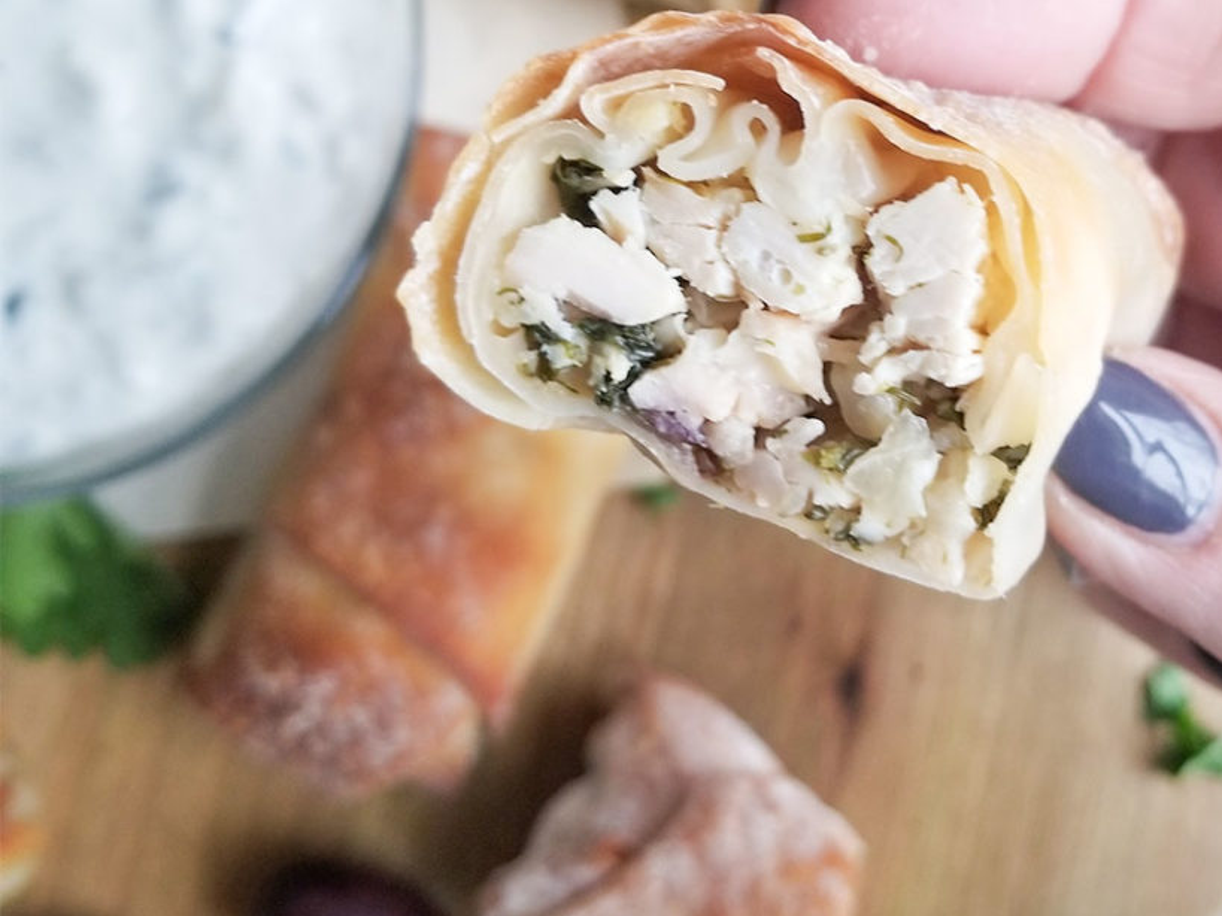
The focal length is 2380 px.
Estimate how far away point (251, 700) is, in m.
0.24
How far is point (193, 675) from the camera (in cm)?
24.1
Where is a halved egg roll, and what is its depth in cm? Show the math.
Pixel: (799, 282)
Opposite edges: (443, 202), (1146, 336)
Apparent size = sqrt((1146 - 443)^2 + (336 - 202)^2) = 716 px
Real size: about 4.9 cm
Distance = focal length * real size / apparent size = 2380 * 4.9 / 716 = 16.3 cm
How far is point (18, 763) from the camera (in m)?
0.24
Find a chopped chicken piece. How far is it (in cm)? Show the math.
Pixel: (593, 272)
Opposite edges: (512, 245), (684, 305)
Apparent size = sqrt((684 - 512)^2 + (305 - 245)^2) = 182 px
Real size: about 1.2 cm
Distance = focal length * real size / apparent size = 2380 * 1.2 / 182 = 15.7 cm
